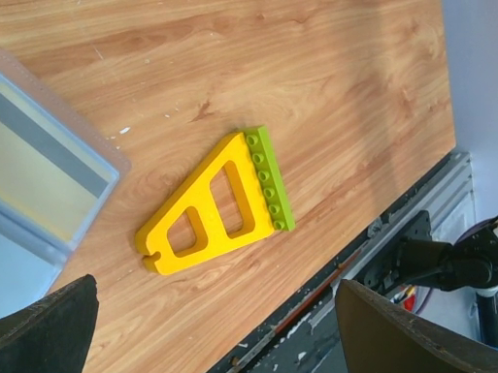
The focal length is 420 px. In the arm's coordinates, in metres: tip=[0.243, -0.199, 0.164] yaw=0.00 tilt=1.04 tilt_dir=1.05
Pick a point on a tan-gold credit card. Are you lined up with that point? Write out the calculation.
Tan-gold credit card: at (19, 170)
Where the gripper would land if it went straight down: (63, 254)
Gap right in the picture ≈ -0.026 m
Gap up in the picture ≈ 0.050 m
Picture right, in the arm's axes = (cos(yaw), sin(yaw)) = (cos(0.00), sin(0.00)) = (1.000, 0.000)
Picture up, in the arm's axes = (-sin(yaw), cos(yaw)) = (0.000, 1.000)
Move = gap right * picture right + gap up * picture up = -0.026 * (1.000, 0.000) + 0.050 * (0.000, 1.000) = (-0.026, 0.050) m
Target = tip + move = (0.243, -0.199) + (-0.026, 0.050) = (0.217, -0.149) m
Distance to move = sqrt((-0.026)^2 + 0.050^2) = 0.056 m
Lined up (within 0.02 m)? 0.056 >= 0.02, so no
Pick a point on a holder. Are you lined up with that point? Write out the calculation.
Holder: at (218, 203)
Where the gripper would land if it went straight down: (63, 254)
Gap right in the picture ≈ 0.136 m
Gap up in the picture ≈ 0.035 m
Picture right, in the arm's axes = (cos(yaw), sin(yaw)) = (cos(0.00), sin(0.00)) = (1.000, 0.000)
Picture up, in the arm's axes = (-sin(yaw), cos(yaw)) = (0.000, 1.000)
Move = gap right * picture right + gap up * picture up = 0.136 * (1.000, 0.000) + 0.035 * (0.000, 1.000) = (0.136, 0.035) m
Target = tip + move = (0.243, -0.199) + (0.136, 0.035) = (0.379, -0.164) m
Distance to move = sqrt(0.136^2 + 0.035^2) = 0.140 m
Lined up (within 0.02 m)? 0.140 >= 0.02, so no
